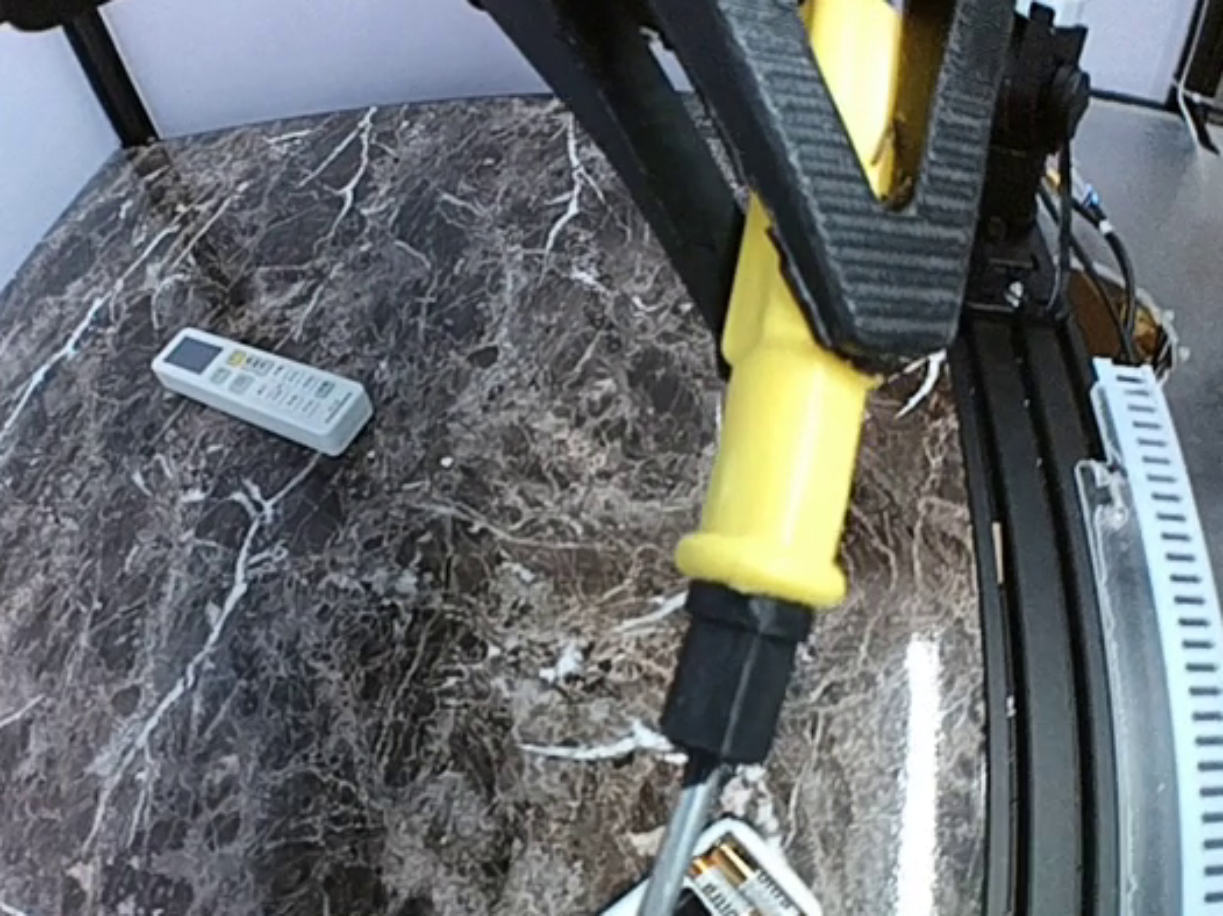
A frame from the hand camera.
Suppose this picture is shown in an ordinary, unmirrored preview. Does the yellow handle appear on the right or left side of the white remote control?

Right.

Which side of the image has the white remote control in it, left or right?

Left.

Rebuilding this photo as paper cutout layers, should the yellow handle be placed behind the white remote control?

No.

